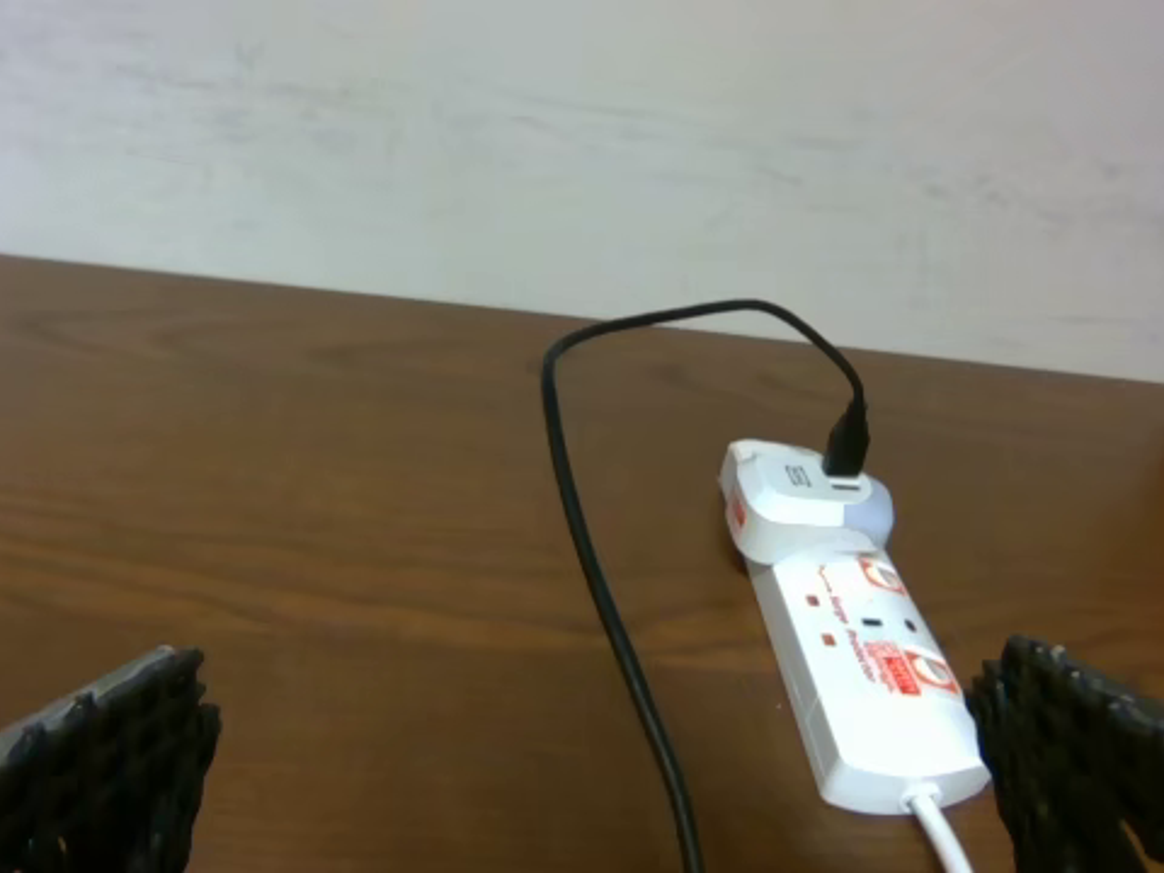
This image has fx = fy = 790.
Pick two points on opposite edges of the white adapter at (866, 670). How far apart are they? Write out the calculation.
Real span: about 16.9 cm
Endpoints: (789, 447), (916, 813)
Span in the image = sqrt((916 - 789)^2 + (813 - 447)^2) = 387 px
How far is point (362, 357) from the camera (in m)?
0.52
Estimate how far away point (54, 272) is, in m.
0.59
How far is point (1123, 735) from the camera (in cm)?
6.9
